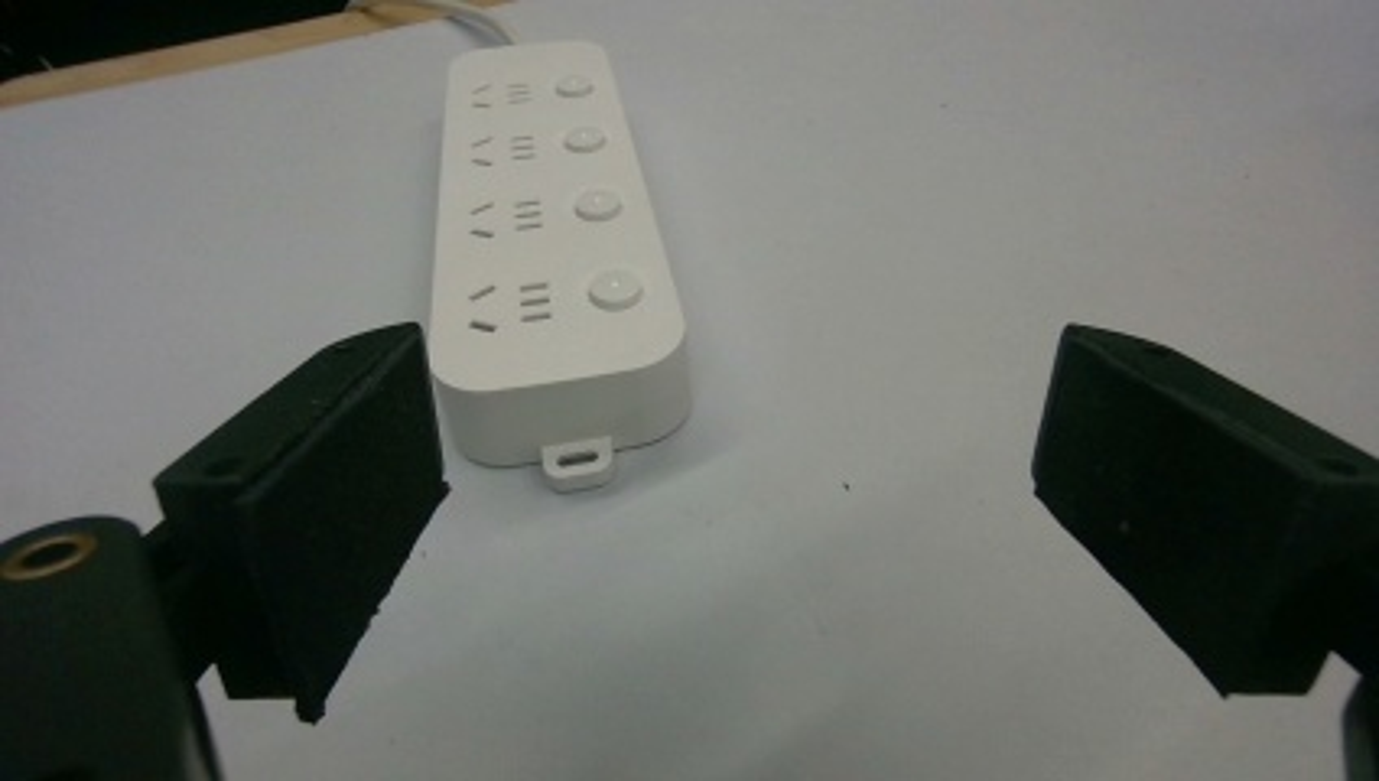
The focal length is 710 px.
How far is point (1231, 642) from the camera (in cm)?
7.1
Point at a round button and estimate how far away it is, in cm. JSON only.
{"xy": [616, 287], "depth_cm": 19.5}
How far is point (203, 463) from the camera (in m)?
0.064
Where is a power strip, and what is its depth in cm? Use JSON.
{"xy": [557, 320], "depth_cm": 18.9}
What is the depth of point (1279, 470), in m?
0.065
